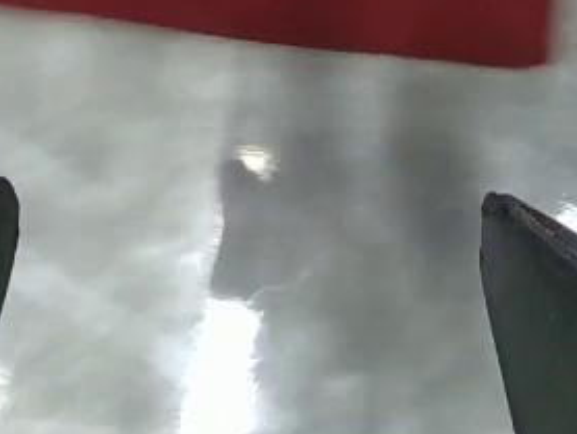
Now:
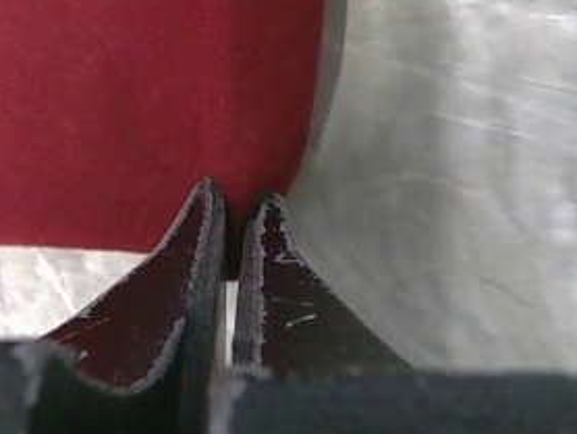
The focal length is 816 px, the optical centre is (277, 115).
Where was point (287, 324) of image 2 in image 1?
on the gripper
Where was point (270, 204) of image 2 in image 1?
on the gripper
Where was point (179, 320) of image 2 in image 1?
on the gripper
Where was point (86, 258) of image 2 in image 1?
out of view
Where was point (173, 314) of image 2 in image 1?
on the gripper
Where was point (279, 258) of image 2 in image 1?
on the gripper
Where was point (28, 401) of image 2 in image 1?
on the gripper
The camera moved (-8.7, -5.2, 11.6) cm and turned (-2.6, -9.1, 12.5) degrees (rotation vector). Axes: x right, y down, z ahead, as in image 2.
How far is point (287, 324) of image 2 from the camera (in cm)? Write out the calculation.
In image 1: it moves with the camera, so can't triangulate
Estimated depth ≈ 8.6 cm
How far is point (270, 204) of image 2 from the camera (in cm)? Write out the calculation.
In image 1: it moves with the camera, so can't triangulate
Estimated depth ≈ 13.4 cm
